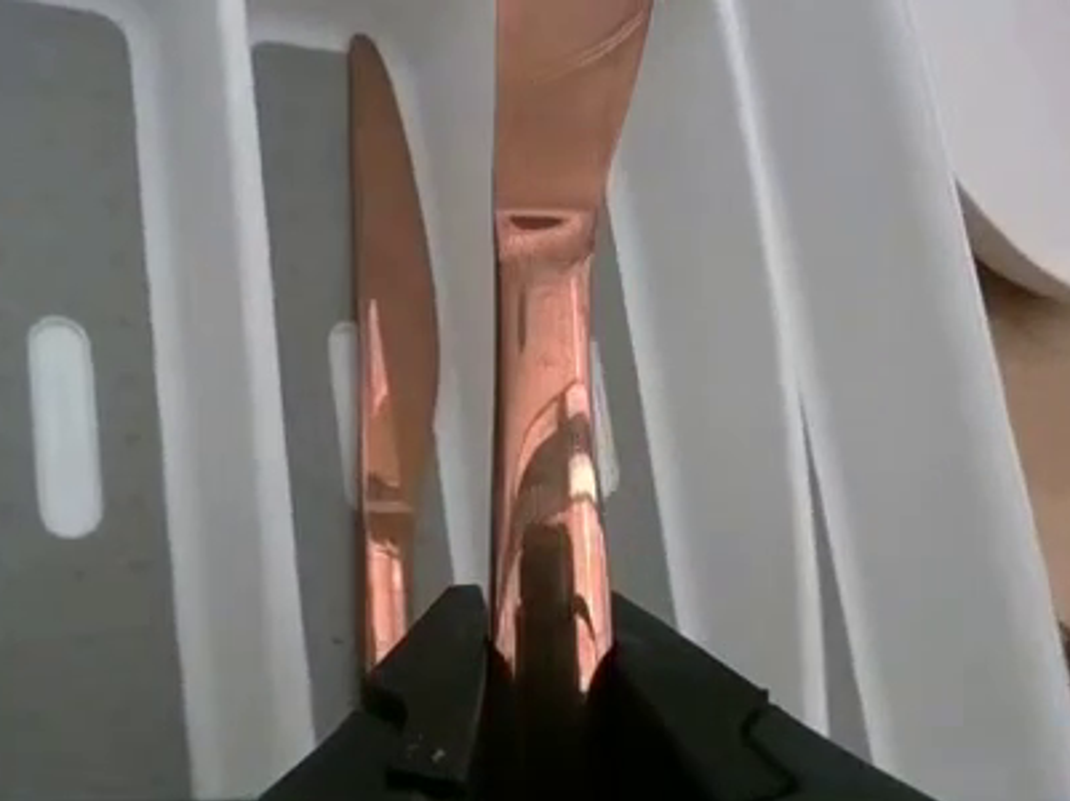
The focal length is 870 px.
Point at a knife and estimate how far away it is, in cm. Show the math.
Pixel: (393, 271)
Endpoints: (360, 352), (435, 350)
Apparent span = √((435 - 360)² + (352 - 350)²) = 75 px
True span ≈ 1.7 cm
Depth = focal length × true span / apparent span = 870 × 1.7 / 75 = 19.7 cm
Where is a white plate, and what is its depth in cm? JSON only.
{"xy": [1065, 76], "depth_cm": 35.6}
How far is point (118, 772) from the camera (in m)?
0.161
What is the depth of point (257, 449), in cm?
16.7
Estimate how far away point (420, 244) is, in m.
0.202
